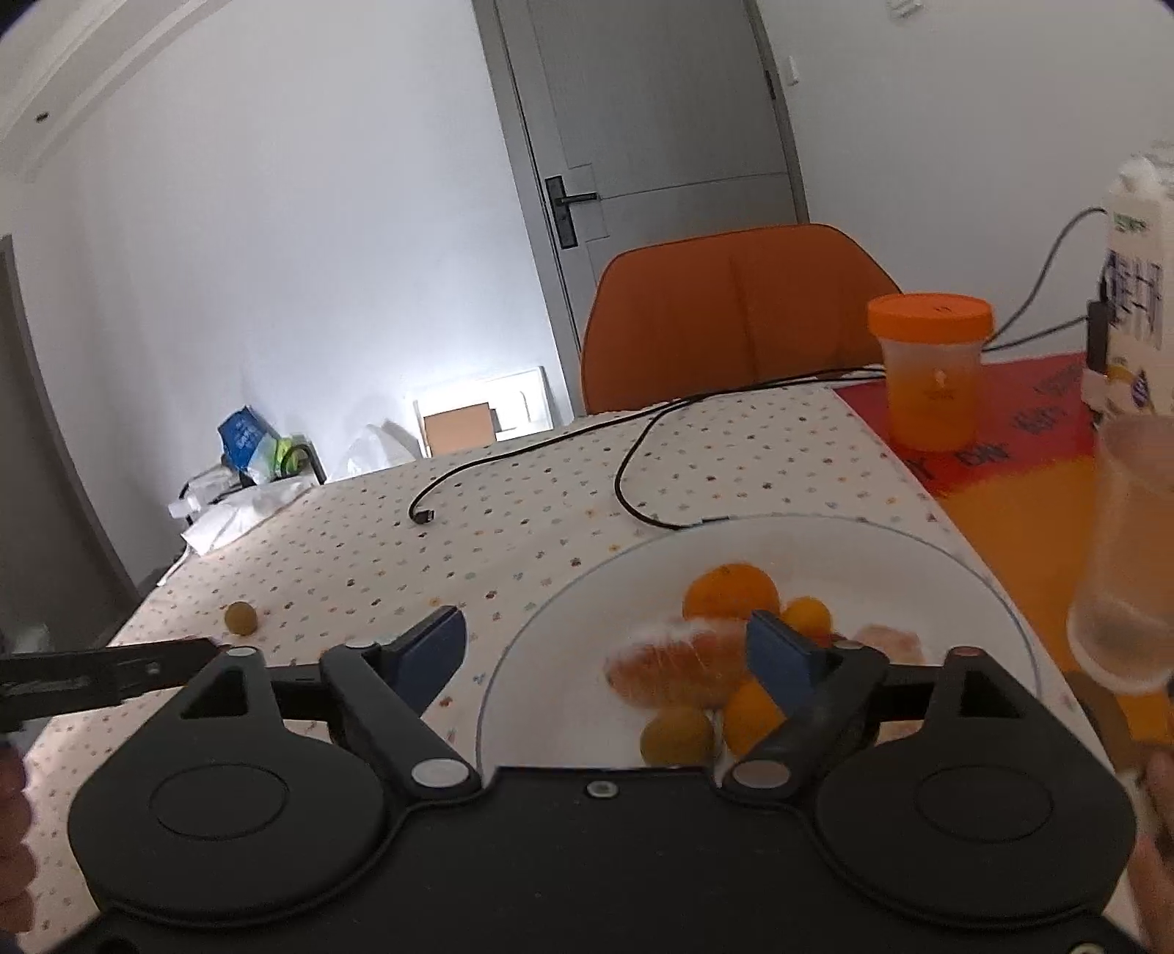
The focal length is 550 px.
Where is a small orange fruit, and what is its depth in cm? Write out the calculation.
Location: (731, 591)
Opposite edges: (687, 592), (777, 592)
Size in pixels = 777 - 687 = 90 px
Real size ≈ 4.0 cm
Distance from the camera = focal length × real size / size in pixels = 550 × 4.0 / 90 = 24.4 cm
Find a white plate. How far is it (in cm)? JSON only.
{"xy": [548, 710], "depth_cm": 20.9}
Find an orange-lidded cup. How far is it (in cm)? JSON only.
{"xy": [931, 336], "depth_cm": 32.3}
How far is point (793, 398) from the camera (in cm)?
51.1
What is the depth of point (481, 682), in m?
0.264
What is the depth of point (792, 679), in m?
0.102
